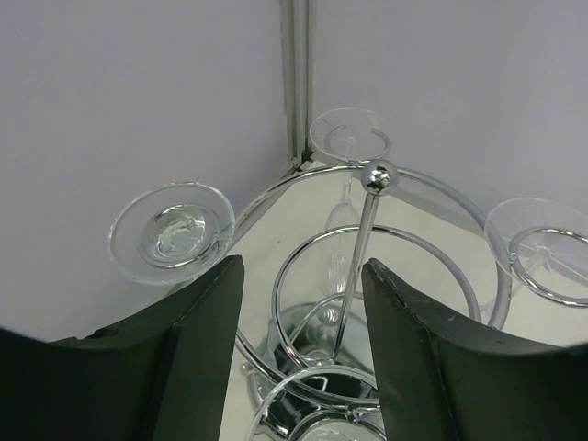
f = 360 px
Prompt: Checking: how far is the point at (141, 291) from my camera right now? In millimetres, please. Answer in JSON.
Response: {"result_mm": 453}

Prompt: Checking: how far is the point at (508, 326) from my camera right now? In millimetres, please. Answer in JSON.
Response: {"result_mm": 408}

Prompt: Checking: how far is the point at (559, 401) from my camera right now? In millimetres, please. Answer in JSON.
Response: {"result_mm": 39}

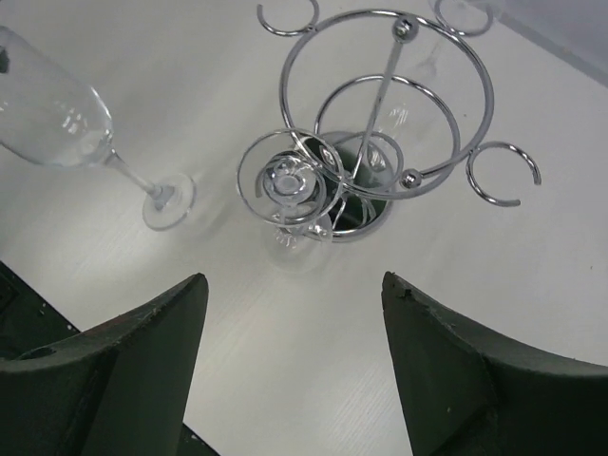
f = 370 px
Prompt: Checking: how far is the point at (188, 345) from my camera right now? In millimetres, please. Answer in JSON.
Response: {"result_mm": 121}

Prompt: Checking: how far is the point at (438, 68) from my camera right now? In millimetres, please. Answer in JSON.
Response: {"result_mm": 534}

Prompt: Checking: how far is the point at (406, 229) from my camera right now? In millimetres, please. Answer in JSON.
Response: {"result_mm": 483}

